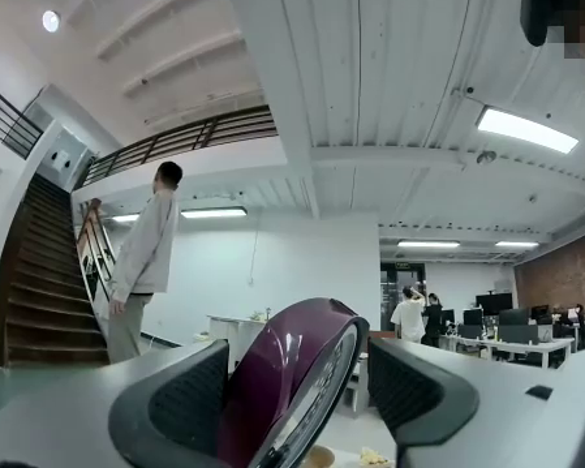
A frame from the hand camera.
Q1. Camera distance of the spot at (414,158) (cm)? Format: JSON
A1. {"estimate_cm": 175.6}

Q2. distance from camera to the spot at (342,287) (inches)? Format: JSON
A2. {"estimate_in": 105.9}

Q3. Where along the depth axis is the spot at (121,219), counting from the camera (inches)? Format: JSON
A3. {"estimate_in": 134.5}

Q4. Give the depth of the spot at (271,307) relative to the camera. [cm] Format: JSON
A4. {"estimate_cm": 277.1}

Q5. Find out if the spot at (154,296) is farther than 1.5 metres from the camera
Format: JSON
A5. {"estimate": true}

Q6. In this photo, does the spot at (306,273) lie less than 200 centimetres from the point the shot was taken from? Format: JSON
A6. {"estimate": false}

